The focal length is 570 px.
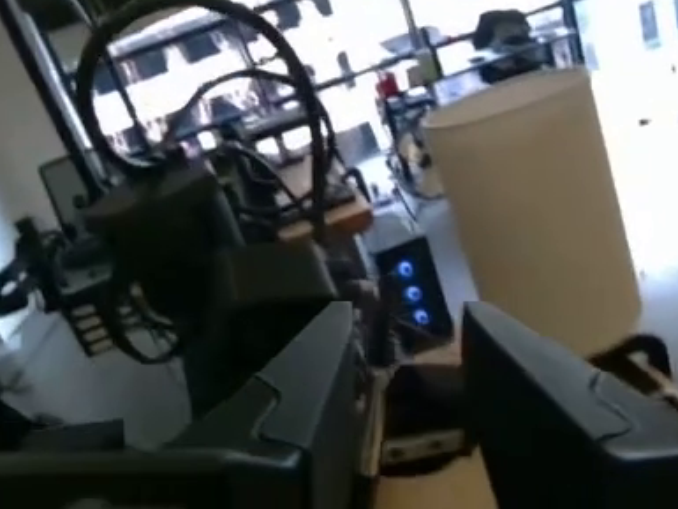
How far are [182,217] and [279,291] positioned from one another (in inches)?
2.65

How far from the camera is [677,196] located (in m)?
2.977

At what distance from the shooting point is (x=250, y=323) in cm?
23.2

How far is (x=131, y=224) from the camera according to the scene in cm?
26.2

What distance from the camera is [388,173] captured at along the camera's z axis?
4.447m

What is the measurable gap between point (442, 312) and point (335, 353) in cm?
236.2

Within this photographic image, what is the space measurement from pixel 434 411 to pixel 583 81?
33.5cm

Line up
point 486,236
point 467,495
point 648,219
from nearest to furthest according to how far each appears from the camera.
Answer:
point 486,236 < point 467,495 < point 648,219

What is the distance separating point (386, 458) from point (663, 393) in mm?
535

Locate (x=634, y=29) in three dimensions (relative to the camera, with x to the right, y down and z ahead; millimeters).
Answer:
(2223, -1692, 4112)

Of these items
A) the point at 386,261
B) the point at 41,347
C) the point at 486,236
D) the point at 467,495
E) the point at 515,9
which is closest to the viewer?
the point at 486,236

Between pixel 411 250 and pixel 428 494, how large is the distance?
170.1 centimetres

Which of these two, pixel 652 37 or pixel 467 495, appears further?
pixel 652 37

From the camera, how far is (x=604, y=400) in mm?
67

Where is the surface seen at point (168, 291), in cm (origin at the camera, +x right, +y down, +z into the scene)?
(-8.1, 1.7, 27.7)

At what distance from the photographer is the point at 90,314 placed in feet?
6.076

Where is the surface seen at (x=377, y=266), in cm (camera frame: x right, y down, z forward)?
(15.9, 4.8, 232.0)

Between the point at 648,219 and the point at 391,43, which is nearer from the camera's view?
the point at 648,219

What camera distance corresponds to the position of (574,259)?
0.501m

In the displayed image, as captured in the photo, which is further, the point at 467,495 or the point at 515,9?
the point at 515,9

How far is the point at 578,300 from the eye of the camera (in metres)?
0.513

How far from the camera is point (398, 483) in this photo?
69.9 centimetres

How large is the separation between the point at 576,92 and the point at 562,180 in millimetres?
73
